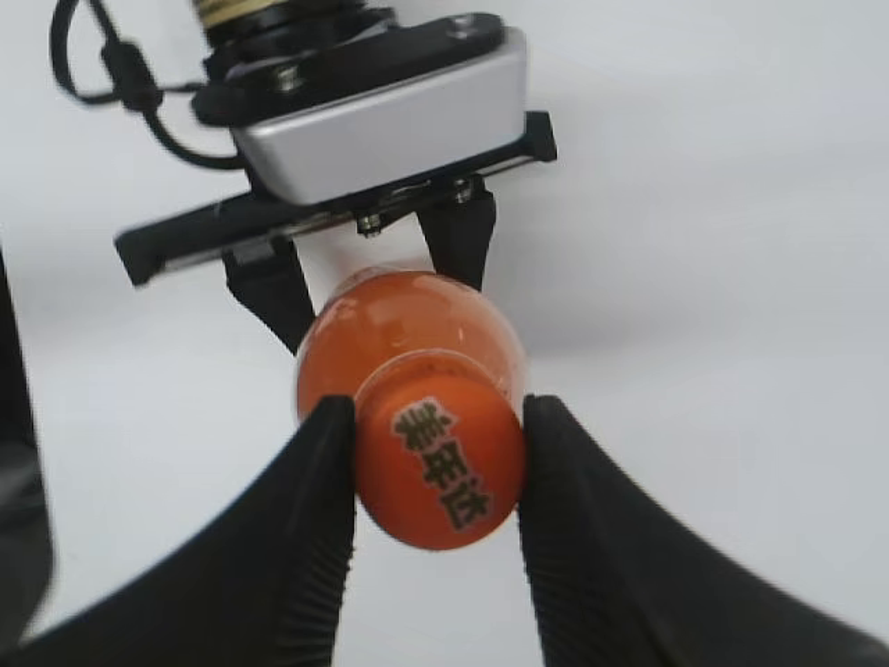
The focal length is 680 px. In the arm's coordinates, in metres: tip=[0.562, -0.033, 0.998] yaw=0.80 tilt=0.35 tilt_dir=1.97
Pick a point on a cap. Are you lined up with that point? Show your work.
Cap: at (441, 471)
Spot straight below the gripper: (441, 450)
Error right in the image ~ -0.001 m
Error up in the image ~ 0.000 m
Image right, in the arm's axes = (cos(yaw), sin(yaw)) = (cos(0.80), sin(0.80)) = (0.697, 0.717)
Image up, in the arm's axes = (-sin(yaw), cos(yaw)) = (-0.717, 0.697)
Move = error right * image right + error up * image up = -0.001 * (0.697, 0.717) + 0.000 * (-0.717, 0.697) = (-0.001, -0.001) m
Goal = tip + move = (0.562, -0.033) + (-0.001, -0.001) = (0.561, -0.034) m
Distance to move = sqrt((-0.001)**2 + (-0.001)**2) = 0.001 m
Lined up (within 0.02 m)? 0.001 < 0.02, so yes
